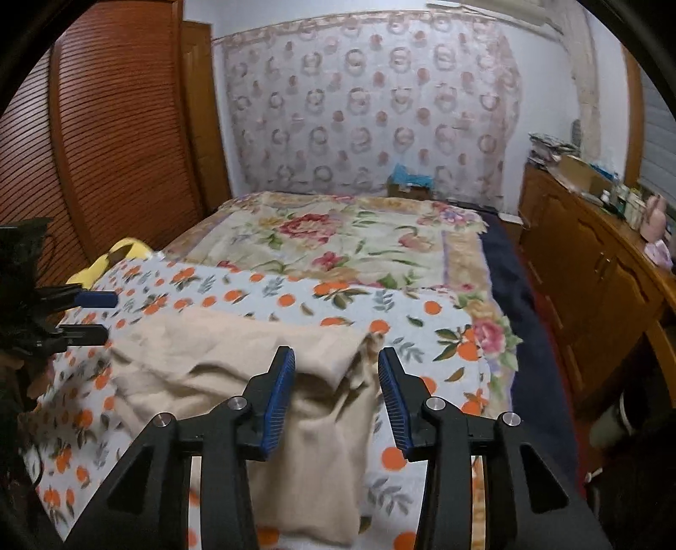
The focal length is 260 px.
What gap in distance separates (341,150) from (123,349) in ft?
6.388

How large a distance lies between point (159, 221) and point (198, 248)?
12.74 inches

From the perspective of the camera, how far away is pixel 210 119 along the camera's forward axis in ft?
5.013

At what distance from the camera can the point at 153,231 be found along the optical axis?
3.178 ft

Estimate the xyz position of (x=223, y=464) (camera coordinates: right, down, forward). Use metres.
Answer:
(-0.029, 0.045, 0.051)

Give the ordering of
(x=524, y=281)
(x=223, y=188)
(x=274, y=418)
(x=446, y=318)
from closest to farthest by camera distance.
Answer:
(x=274, y=418)
(x=446, y=318)
(x=524, y=281)
(x=223, y=188)

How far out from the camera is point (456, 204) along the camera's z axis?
1631 millimetres

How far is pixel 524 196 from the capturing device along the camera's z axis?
1.501 m

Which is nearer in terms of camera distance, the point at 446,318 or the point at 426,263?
the point at 446,318

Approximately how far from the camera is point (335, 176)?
6.271 feet

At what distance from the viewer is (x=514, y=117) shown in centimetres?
121.2

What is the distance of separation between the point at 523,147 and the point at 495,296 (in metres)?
1.529

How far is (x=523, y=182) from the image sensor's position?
1.486m

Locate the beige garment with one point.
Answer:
(239,353)

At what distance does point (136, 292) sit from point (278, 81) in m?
1.963

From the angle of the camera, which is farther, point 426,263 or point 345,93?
point 345,93

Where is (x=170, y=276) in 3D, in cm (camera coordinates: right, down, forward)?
(-27.4, -1.9, 36.9)

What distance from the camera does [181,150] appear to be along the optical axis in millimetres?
1016
